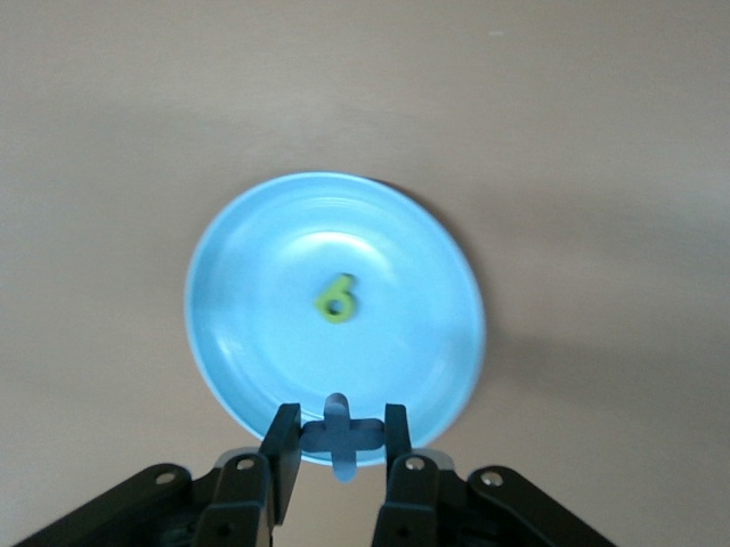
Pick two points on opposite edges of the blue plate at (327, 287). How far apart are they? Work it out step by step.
Actual size ≈ 19.7 cm
Opposite edges: (186, 299), (482, 314)
Size in the image = √((482 - 186)² + (314 - 299)²) = 296 px
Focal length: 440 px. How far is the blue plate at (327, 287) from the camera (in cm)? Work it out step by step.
Distance from the camera = focal length × actual size / size in the image = 440 × 19.7 / 296 = 29.3 cm
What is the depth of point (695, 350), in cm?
26.1
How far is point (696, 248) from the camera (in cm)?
25.0
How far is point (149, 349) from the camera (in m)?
0.345
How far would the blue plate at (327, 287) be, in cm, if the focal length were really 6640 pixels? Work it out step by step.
Distance from the camera = focal length × actual size / size in the image = 6640 × 19.7 / 296 = 441.9 cm
